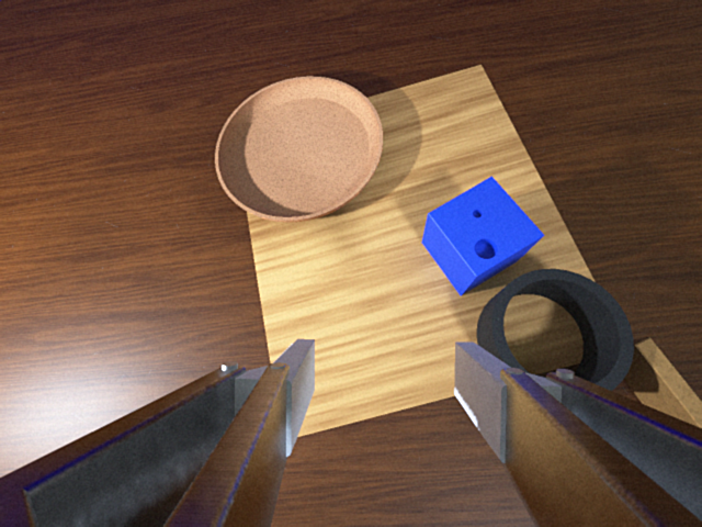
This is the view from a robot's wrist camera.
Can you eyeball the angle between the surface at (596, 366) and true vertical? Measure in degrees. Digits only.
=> 0
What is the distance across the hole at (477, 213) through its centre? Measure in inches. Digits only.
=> 0.3
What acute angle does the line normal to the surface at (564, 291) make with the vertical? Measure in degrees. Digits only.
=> 90
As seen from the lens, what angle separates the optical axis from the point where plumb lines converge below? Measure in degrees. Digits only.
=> 20
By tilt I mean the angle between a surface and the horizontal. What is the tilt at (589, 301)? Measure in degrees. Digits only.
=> 90
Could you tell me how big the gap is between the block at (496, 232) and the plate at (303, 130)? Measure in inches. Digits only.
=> 2.9
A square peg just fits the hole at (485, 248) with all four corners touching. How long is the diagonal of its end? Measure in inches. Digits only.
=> 0.6
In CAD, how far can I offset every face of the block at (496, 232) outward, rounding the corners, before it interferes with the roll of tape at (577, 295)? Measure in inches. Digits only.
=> 0.6
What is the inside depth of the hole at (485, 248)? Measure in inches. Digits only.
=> 0.4
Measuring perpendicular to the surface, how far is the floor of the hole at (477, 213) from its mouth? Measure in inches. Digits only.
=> 0.2
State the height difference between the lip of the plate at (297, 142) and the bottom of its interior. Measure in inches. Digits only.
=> 0.6
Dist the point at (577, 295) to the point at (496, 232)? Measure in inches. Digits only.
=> 3.2
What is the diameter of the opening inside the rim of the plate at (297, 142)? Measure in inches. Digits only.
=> 6.8
